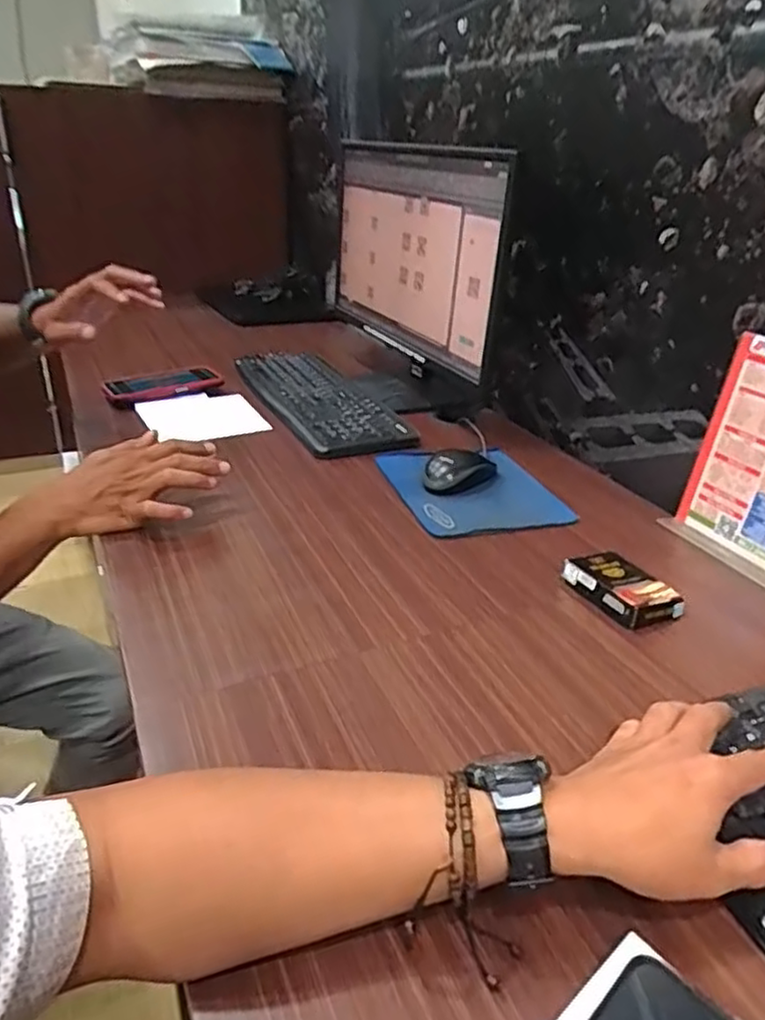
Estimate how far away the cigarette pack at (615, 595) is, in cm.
62.7
